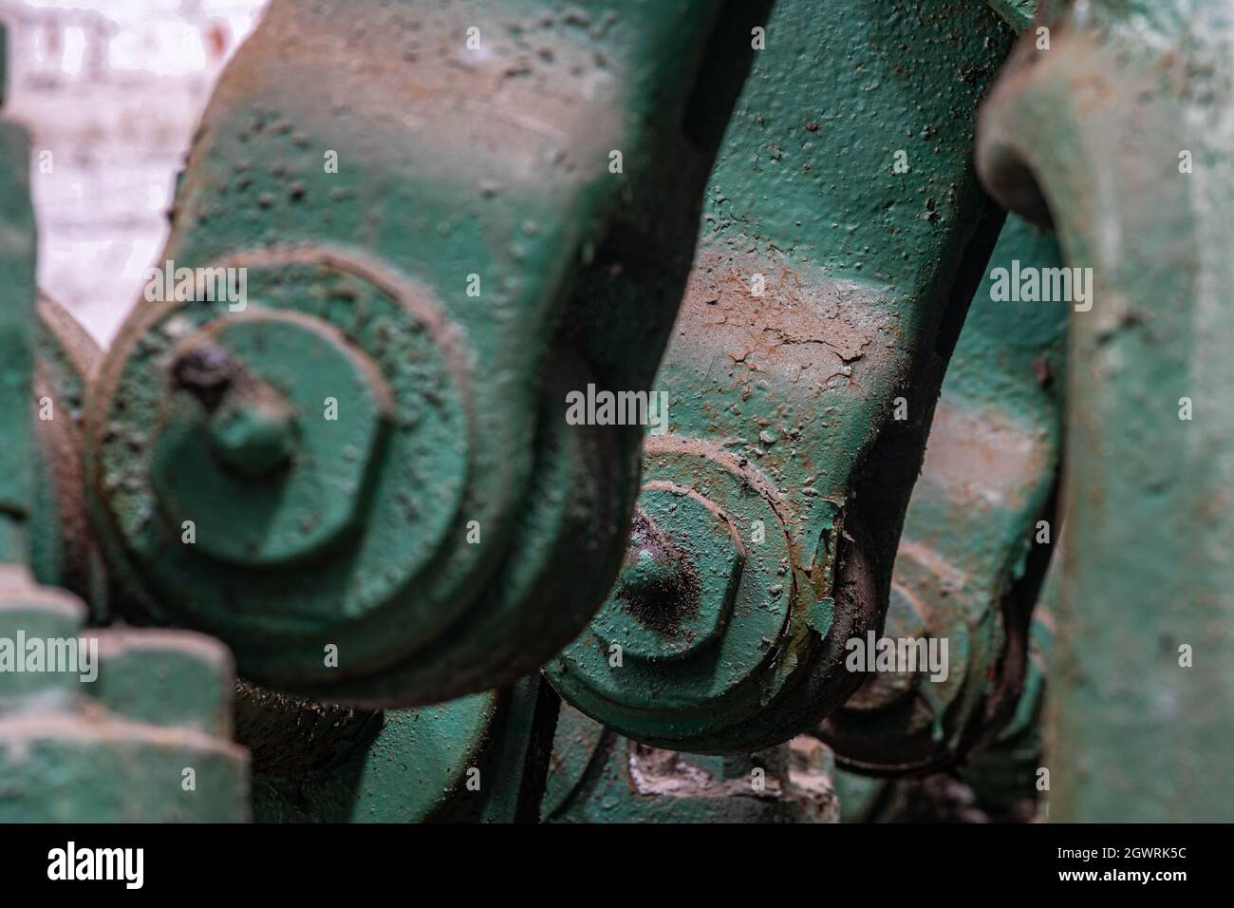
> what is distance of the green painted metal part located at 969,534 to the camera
125.7cm.
